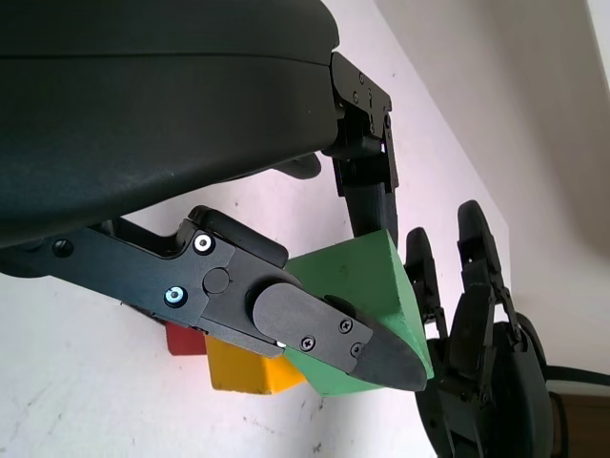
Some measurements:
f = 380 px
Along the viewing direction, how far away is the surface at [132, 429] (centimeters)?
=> ~20.2 cm
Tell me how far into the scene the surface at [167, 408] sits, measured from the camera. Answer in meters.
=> ~0.218 m
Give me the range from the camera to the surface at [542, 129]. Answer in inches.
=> ~22.6 in
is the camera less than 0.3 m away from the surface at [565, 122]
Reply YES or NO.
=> NO
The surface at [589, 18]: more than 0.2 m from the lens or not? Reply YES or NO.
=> YES
